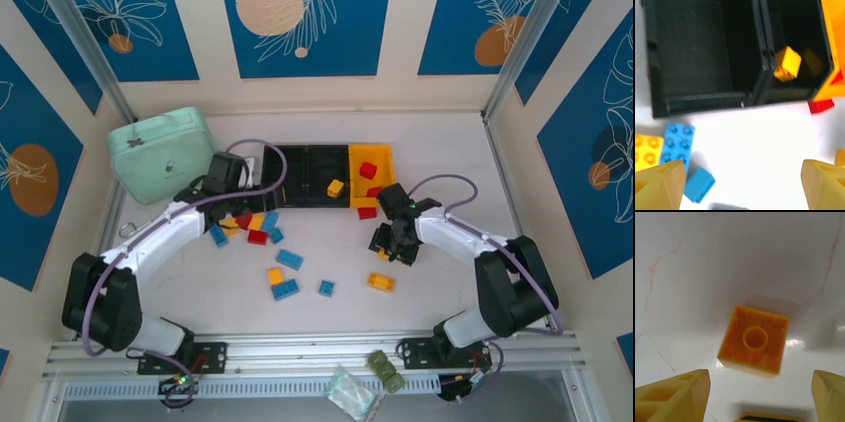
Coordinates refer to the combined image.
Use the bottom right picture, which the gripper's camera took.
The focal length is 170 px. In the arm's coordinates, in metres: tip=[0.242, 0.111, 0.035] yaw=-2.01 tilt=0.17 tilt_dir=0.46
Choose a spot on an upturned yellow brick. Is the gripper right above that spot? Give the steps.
Upturned yellow brick: pixel (753, 341)
Spot straight below the gripper: (765, 355)
Gap right in the image ≈ -0.005 m
Gap up in the image ≈ 0.021 m
Image right, in the arm's axes = (cos(yaw), sin(yaw)) = (cos(-2.01), sin(-2.01)) = (-0.425, -0.905)
Image up, in the arm's axes = (-sin(yaw), cos(yaw)) = (0.905, -0.425)
Move = gap right * image right + gap up * image up = -0.005 * (-0.425, -0.905) + 0.021 * (0.905, -0.425) = (0.021, -0.004) m
Goal = tip + move = (0.242, 0.111) + (0.021, -0.004) = (0.263, 0.107) m
Length of the move = sqrt(0.021^2 + (-0.004)^2) = 0.021 m
Lined up (within 0.02 m)? 0.021 >= 0.02, so no
